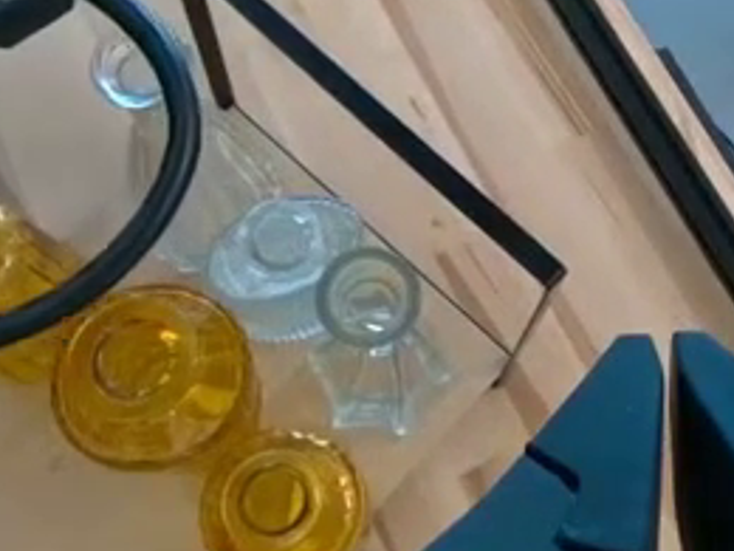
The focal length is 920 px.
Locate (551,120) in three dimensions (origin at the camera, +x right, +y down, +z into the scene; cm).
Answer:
(11.1, -9.4, 54.0)

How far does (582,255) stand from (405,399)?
14.9 cm

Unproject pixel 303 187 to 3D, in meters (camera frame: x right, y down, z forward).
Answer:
(-0.030, -0.045, 0.486)

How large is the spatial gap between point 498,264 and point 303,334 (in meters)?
0.152

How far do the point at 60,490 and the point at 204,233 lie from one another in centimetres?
13.1

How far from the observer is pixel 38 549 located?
440 millimetres

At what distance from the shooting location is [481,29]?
1.838 ft

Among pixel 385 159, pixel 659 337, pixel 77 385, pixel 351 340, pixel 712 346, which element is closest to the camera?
pixel 712 346

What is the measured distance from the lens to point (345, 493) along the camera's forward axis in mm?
363

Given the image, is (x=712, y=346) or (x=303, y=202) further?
(x=303, y=202)

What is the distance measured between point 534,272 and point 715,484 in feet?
0.844

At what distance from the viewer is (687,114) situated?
52.8 centimetres

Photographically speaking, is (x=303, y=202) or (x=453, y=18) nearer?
(x=303, y=202)

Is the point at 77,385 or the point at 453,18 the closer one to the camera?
the point at 77,385

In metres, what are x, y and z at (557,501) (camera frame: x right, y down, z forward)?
(0.014, 0.016, 0.065)

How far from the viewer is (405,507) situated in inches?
18.89

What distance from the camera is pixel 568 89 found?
1.792ft

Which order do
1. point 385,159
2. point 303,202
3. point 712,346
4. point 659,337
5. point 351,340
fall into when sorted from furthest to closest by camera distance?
point 385,159 → point 659,337 → point 303,202 → point 351,340 → point 712,346

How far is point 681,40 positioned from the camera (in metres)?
1.523

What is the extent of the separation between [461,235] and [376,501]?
15.5 centimetres

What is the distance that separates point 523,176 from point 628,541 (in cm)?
48.3

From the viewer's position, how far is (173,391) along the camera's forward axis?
14.23 inches

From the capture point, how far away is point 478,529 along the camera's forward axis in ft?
0.207
